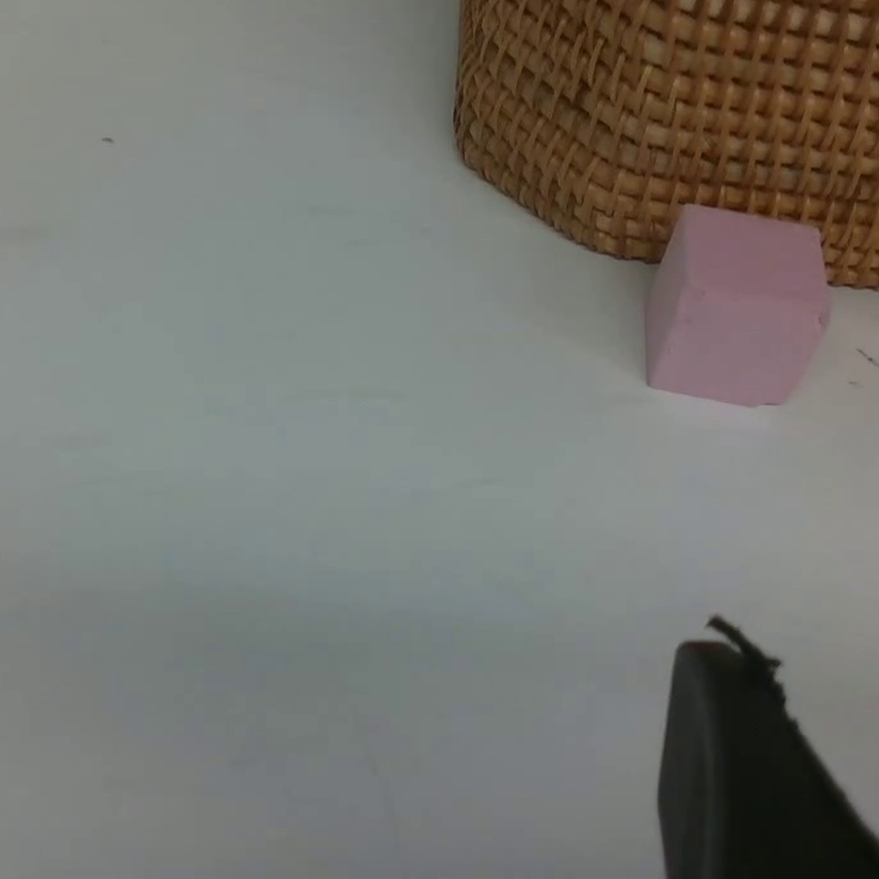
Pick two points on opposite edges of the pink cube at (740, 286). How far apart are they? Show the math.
Real span ≈ 4.8 cm
Opposite edges: (720, 400), (754, 216)
Apparent span = √((754 − 720)² + (400 − 216)²) = 187 px
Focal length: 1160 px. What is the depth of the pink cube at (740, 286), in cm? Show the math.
Depth = focal length × real span / apparent span = 1160 × 4.8 / 187 = 29.8 cm
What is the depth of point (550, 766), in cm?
23.4
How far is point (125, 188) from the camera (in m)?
0.339
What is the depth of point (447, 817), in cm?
22.3
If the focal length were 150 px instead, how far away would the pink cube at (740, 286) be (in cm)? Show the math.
Depth = focal length × real span / apparent span = 150 × 4.8 / 187 = 3.9 cm
